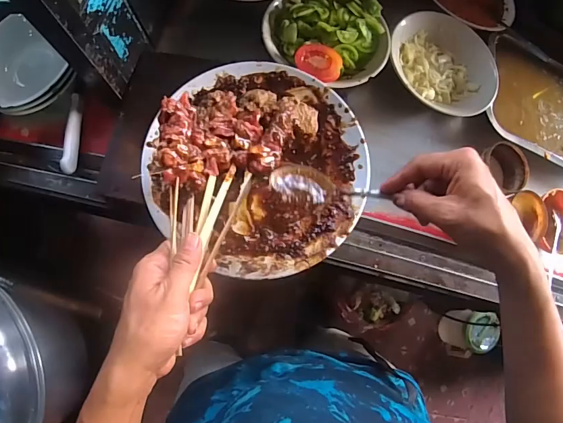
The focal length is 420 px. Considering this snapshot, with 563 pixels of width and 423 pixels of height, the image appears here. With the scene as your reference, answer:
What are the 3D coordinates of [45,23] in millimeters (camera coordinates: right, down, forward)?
(-194, -169, 287)

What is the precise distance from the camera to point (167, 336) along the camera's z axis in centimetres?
30.0

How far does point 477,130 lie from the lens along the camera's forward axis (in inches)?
21.13

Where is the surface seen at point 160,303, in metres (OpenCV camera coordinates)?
(-0.092, 0.069, 0.301)

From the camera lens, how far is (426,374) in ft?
4.23

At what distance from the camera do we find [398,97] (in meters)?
0.57

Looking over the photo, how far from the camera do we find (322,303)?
118.7 centimetres

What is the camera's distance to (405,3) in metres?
0.51

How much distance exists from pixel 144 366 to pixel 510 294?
0.31 meters

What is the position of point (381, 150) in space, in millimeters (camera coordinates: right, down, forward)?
(139, -86, 564)

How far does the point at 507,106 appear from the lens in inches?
20.62

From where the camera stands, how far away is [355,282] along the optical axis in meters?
1.12

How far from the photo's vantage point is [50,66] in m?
0.49
